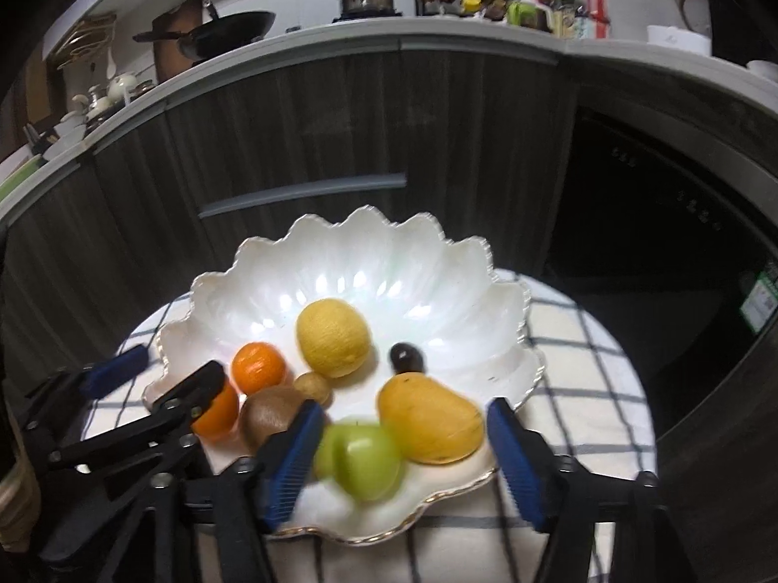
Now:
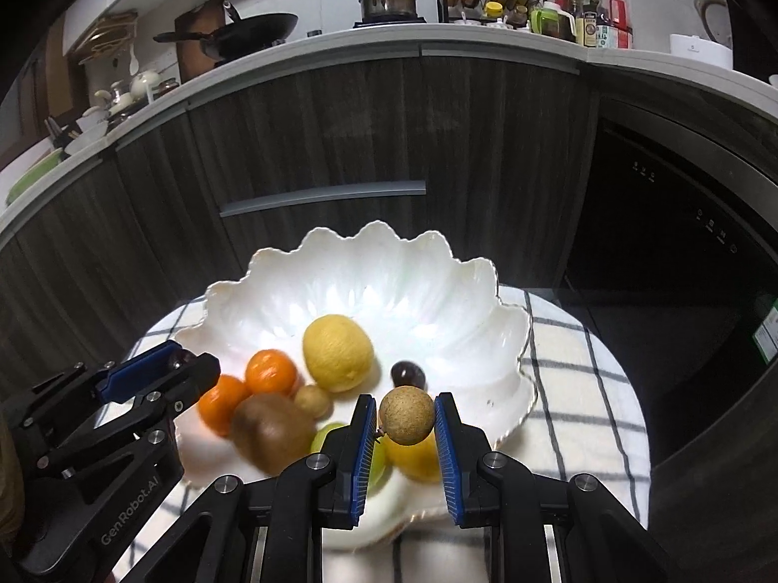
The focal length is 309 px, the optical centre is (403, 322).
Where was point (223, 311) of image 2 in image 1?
[210, 304]
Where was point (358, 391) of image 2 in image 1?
[356, 377]
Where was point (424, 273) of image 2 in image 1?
[416, 256]
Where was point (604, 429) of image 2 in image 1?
[605, 402]
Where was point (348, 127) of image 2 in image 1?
[327, 122]
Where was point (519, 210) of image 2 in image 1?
[499, 200]
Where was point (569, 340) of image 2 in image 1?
[563, 318]
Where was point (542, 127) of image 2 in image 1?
[520, 117]
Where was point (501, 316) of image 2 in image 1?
[498, 293]
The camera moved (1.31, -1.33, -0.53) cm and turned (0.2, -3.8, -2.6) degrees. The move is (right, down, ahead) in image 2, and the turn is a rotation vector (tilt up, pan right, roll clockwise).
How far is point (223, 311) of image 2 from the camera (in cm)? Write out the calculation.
In image 1: (210, 304)
Lens distortion: too large to triangulate
Estimated depth ≈ 25.9 cm
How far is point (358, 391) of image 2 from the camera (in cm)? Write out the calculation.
In image 1: (356, 377)
Lens distortion: small
Without the rotation = (356, 377) rotated by (-0.2, 3.8, 2.6) degrees = (374, 376)
Shift in x = 374 - 358 = 16 px
Pixels from centre = 374 - 403 = -29 px
Depth = (focal length * move right - pixels from centre * move ahead) / shift = (309 * 1.31 - (-29) * (-0.53)) / 16 = (404.79 - 15.37) / 16 = 389.42 / 16 = 24.3 cm
